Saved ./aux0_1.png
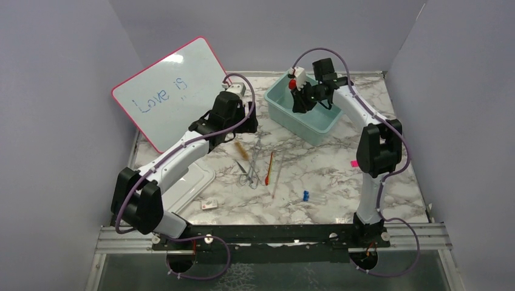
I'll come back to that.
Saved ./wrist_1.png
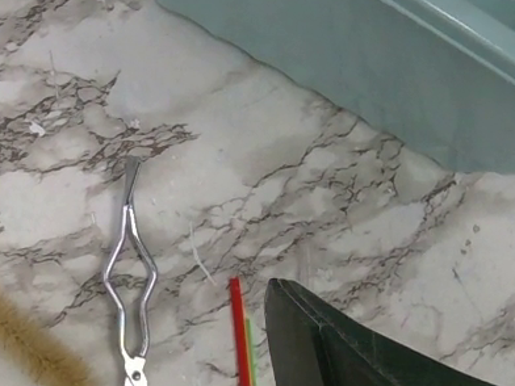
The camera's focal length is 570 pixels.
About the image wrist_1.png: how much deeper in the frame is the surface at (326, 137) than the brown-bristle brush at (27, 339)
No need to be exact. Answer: 92 millimetres
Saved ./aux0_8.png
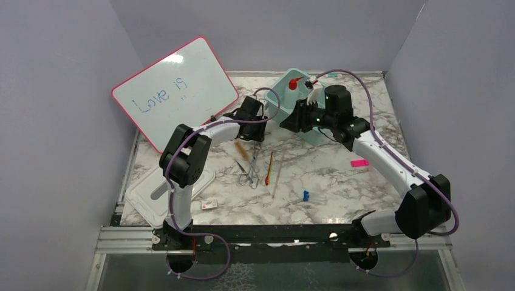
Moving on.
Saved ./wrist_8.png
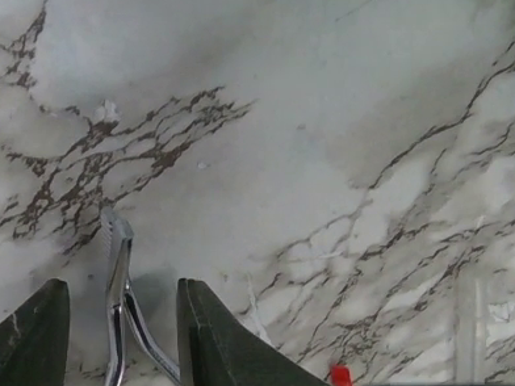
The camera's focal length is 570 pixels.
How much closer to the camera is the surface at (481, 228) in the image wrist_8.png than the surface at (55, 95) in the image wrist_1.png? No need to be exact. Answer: 108 millimetres
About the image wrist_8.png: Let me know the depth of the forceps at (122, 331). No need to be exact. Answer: 155 millimetres
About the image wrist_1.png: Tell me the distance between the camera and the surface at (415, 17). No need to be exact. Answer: 233 millimetres
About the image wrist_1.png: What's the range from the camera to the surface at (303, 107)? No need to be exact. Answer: 369 millimetres
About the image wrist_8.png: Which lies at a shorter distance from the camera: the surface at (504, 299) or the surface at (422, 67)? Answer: The surface at (422, 67)
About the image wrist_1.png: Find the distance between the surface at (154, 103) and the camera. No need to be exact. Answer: 327 millimetres
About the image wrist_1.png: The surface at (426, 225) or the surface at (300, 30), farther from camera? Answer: The surface at (426, 225)
